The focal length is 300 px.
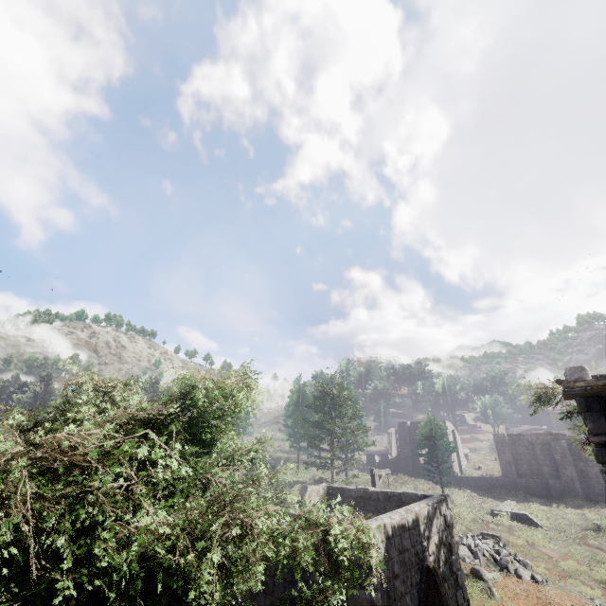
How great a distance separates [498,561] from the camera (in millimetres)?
16406

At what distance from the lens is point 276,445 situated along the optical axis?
5872 centimetres

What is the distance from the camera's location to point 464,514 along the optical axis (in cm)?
2367

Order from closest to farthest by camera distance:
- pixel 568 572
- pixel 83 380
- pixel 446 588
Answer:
pixel 83 380 → pixel 446 588 → pixel 568 572

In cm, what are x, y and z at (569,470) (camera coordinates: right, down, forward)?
(2618, 1642, 2977)

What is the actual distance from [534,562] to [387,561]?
17.5 meters

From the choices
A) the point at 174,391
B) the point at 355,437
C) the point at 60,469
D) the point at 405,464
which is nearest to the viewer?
the point at 174,391

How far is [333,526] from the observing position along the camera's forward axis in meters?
4.07

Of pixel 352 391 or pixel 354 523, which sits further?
pixel 352 391

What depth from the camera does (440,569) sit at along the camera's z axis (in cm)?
952

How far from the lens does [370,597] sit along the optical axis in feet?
22.7

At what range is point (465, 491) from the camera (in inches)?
1194

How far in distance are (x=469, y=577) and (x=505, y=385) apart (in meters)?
67.4

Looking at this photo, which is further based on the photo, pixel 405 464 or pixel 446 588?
pixel 405 464

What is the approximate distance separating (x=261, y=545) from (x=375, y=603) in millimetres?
5342

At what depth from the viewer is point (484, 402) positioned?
59.5m

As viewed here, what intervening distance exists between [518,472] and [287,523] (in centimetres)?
3950

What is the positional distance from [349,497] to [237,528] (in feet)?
37.7

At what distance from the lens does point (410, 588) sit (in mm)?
8039

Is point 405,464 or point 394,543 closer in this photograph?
point 394,543

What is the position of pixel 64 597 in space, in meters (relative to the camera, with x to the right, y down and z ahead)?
(-3.55, 4.38, 4.51)

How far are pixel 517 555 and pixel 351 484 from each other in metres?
17.1

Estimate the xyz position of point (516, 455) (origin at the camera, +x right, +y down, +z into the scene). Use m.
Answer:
(23.17, 16.59, 32.88)
